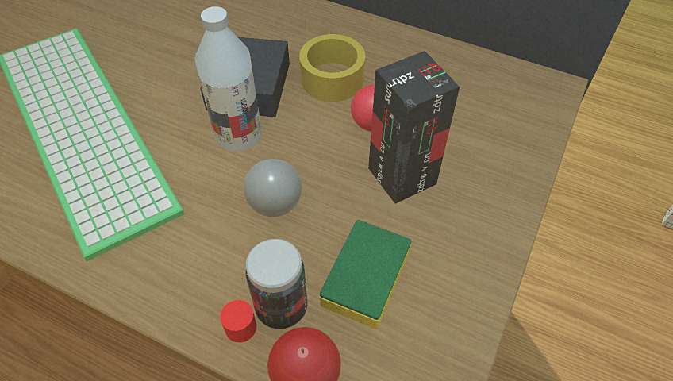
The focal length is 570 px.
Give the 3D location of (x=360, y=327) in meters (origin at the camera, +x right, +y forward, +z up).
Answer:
(0.028, 0.653, -0.157)

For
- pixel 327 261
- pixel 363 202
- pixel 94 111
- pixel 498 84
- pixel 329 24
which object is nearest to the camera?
pixel 327 261

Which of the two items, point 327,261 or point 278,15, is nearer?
point 327,261

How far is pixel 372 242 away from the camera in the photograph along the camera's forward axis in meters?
0.682

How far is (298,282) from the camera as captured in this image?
58.9cm

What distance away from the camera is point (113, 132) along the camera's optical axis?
806 millimetres

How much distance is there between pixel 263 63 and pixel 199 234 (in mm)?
280

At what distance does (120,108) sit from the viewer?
838 mm

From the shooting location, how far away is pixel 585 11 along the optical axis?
885 millimetres

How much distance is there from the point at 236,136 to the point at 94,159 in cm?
19.5

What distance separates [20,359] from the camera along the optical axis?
1492 millimetres

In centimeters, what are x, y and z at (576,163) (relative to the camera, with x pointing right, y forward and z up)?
(79.2, 188.1, 8.8)

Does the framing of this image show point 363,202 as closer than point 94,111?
Yes

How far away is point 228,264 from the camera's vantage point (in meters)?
0.701

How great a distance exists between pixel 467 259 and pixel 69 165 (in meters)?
0.541

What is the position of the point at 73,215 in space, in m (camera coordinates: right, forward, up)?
(-0.335, 0.726, -0.032)

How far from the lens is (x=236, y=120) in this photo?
0.758 metres

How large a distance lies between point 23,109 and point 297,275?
0.535m

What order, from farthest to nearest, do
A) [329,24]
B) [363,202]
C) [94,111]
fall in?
[329,24] > [94,111] > [363,202]

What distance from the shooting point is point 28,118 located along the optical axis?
0.826 m

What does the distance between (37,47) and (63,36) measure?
0.144 ft

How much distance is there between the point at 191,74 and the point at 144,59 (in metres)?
0.087

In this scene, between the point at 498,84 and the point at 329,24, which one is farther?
the point at 329,24
